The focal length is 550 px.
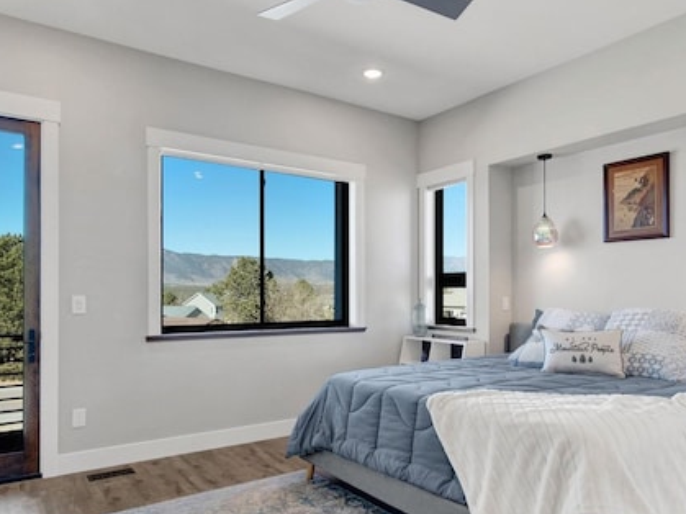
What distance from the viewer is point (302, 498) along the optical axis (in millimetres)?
3118

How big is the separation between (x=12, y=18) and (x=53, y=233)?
1.37 metres

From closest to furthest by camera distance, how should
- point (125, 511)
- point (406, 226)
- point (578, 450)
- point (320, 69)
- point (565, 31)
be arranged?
point (578, 450), point (125, 511), point (565, 31), point (320, 69), point (406, 226)

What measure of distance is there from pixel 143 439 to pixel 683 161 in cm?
423

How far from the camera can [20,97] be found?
359cm

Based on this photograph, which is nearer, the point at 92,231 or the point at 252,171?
the point at 92,231

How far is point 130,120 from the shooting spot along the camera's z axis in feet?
13.1

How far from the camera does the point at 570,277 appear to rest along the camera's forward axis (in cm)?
442

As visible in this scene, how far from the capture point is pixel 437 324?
5.38 m

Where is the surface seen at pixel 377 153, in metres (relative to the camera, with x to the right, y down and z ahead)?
(0.33, -0.99, 5.25)

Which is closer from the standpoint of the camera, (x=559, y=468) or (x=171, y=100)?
(x=559, y=468)

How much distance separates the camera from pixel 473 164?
4.88 meters

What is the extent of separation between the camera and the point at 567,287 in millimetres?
4437

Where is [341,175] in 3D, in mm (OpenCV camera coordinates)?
(-8, -731, 5001)

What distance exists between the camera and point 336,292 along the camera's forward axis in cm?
523

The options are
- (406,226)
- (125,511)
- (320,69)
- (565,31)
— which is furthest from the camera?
(406,226)

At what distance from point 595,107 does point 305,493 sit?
3247 mm

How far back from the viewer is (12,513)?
9.91 ft

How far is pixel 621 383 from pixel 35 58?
4.10m

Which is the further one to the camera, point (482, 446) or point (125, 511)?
point (125, 511)

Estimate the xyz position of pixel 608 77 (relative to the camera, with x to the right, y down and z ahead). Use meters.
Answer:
(1.85, -1.25, 3.80)

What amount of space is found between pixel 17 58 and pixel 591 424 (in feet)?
12.7

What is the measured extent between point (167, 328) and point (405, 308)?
2.23 metres
